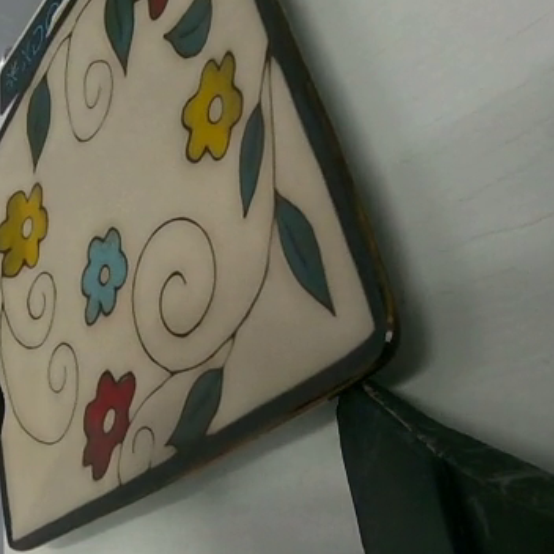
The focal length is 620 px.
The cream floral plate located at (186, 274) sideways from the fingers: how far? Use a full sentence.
The arm's lateral step to align the jaws with the cream floral plate located at (186, 274) is 0.4cm to the right.

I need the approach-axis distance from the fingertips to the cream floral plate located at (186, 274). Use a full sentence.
Only counting the approach direction, the cream floral plate located at (186, 274) is forward of the fingertip plane by 5.5cm.

